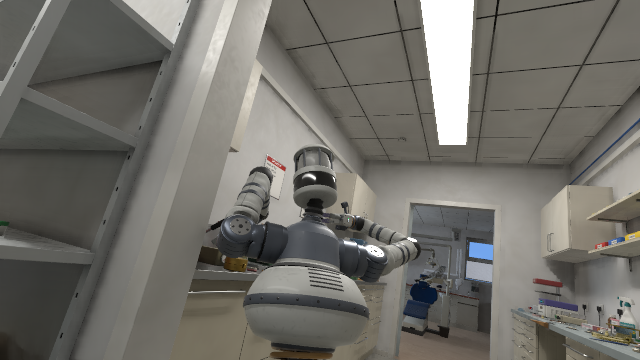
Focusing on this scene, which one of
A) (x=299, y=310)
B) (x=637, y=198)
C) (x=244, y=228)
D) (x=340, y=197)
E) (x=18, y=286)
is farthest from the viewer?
(x=340, y=197)

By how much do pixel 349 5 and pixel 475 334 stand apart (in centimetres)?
818.8

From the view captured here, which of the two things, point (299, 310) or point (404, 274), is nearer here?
point (299, 310)

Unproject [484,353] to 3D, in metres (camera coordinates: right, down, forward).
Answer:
(2.918, 3.078, 5.254)

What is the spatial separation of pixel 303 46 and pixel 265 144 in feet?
3.001

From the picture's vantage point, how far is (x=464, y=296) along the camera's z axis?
7.978 m

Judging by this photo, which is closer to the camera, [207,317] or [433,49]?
[207,317]

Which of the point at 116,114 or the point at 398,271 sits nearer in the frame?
the point at 116,114

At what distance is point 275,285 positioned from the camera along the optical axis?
70.4cm

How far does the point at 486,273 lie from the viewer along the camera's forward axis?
28.206ft

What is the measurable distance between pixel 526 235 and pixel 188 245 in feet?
13.309

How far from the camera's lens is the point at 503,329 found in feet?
11.272

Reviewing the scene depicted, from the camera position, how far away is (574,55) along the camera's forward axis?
209.3 centimetres

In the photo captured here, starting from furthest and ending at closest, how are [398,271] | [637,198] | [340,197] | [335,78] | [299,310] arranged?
[398,271] → [340,197] → [335,78] → [637,198] → [299,310]

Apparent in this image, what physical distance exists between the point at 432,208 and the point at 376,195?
11.057ft

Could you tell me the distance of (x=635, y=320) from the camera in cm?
200.2

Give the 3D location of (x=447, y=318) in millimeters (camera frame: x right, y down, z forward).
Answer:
(2669, 2900, 6201)

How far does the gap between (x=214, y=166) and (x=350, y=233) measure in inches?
144.90

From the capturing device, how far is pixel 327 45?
8.068ft

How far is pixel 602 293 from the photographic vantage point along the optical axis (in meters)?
2.661

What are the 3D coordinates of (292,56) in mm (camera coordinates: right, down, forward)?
(-249, -1117, 2679)

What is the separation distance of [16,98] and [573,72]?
10.196 ft

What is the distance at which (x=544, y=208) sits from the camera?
342.5 cm
